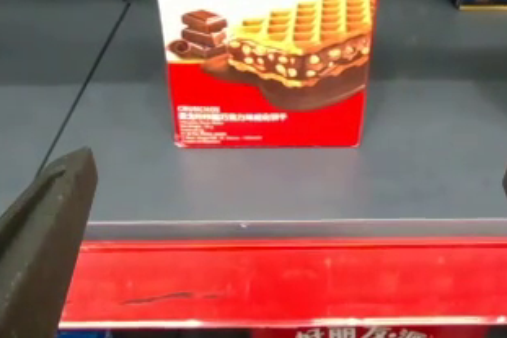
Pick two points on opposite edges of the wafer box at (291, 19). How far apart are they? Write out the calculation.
True size ≈ 9.6 cm
Edge pixels: (160, 19), (375, 19)
Apparent size = 375 - 160 = 215 px
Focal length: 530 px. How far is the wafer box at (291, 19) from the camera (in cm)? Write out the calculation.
Depth = focal length · true size / apparent size = 530 · 9.6 / 215 = 23.7 cm
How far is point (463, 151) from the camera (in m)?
0.27
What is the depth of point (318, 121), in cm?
26.8
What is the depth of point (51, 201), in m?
0.10
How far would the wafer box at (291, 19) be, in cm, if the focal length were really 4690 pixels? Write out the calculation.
Depth = focal length · true size / apparent size = 4690 · 9.6 / 215 = 209.4 cm
